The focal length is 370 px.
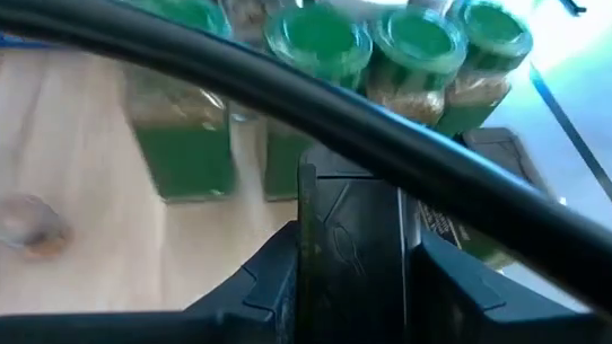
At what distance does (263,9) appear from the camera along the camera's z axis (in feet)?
0.60

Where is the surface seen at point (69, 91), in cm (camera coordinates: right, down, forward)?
(-27.3, -9.3, 42.9)

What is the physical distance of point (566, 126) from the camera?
1.77m

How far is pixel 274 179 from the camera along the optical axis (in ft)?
0.68

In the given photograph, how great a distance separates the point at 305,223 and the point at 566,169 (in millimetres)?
1927

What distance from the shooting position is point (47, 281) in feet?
1.04

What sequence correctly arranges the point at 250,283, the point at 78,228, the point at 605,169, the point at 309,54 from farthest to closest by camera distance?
the point at 605,169 > the point at 78,228 > the point at 309,54 > the point at 250,283

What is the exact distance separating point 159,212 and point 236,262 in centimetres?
9.3

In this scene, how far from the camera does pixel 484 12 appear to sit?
17.7cm

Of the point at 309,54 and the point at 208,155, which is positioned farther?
the point at 208,155

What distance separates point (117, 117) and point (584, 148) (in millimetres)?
2007

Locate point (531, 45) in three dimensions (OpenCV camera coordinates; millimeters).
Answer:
(108, -61, 171)

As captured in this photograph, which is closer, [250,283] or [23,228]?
[250,283]

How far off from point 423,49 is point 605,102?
2.37 metres

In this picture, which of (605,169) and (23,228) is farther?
(605,169)

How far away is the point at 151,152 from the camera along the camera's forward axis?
0.553 feet

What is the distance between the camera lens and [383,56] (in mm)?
154

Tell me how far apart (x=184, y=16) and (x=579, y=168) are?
1.97 metres

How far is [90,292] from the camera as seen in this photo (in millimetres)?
318

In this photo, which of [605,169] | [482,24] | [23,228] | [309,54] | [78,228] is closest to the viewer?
[309,54]

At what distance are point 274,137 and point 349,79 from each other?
0.159 feet

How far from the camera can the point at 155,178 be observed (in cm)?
19.0

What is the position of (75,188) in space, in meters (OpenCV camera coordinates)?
(-0.228, 0.017, 0.367)
